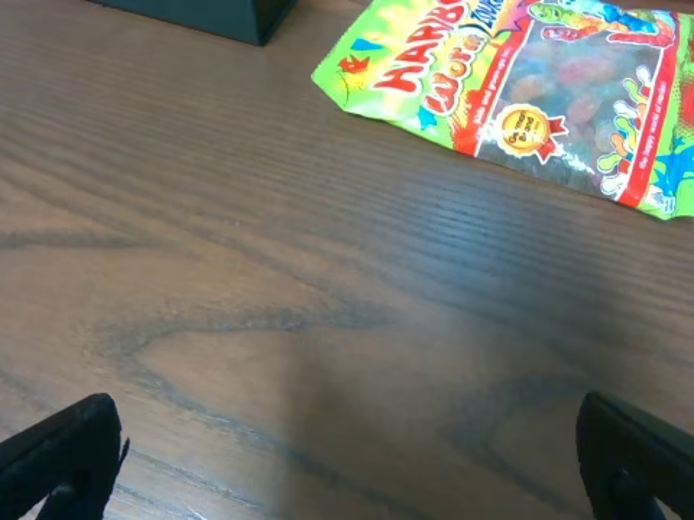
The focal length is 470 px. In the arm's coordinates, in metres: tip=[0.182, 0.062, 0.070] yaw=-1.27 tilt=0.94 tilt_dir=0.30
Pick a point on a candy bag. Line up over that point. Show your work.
Candy bag: pixel (563, 87)
Spot straight below the gripper: (342, 469)
Offset right in the image ≈ 0.105 m
Offset up in the image ≈ 0.165 m
Image right, in the arm's axes = (cos(yaw), sin(yaw)) = (cos(-1.27), sin(-1.27)) = (0.296, -0.955)
Image up, in the arm's axes = (-sin(yaw), cos(yaw)) = (0.955, 0.296)
Move = offset right · image right + offset up · image up = 0.105 · (0.296, -0.955) + 0.165 · (0.955, 0.296) = (0.189, -0.051) m
Goal = tip + move = (0.182, 0.062) + (0.189, -0.051) = (0.371, 0.011) m
Distance to move = √(0.189² + (-0.051)²) = 0.196 m
Already lined up (within 0.02 m)? 0.196 ≥ 0.02, so no
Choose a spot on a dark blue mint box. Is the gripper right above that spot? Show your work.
Dark blue mint box: pixel (237, 23)
Spot straight below the gripper: (342, 469)
Offset right in the image ≈ -0.058 m
Offset up in the image ≈ 0.223 m
Image right, in the arm's axes = (cos(yaw), sin(yaw)) = (cos(-1.27), sin(-1.27)) = (0.296, -0.955)
Image up, in the arm's axes = (-sin(yaw), cos(yaw)) = (0.955, 0.296)
Move = offset right · image right + offset up · image up = -0.058 · (0.296, -0.955) + 0.223 · (0.955, 0.296) = (0.196, 0.121) m
Goal = tip + move = (0.182, 0.062) + (0.196, 0.121) = (0.378, 0.183) m
Distance to move = √(0.196² + 0.121²) = 0.230 m
Lined up (within 0.02 m)? 0.230 ≥ 0.02, so no
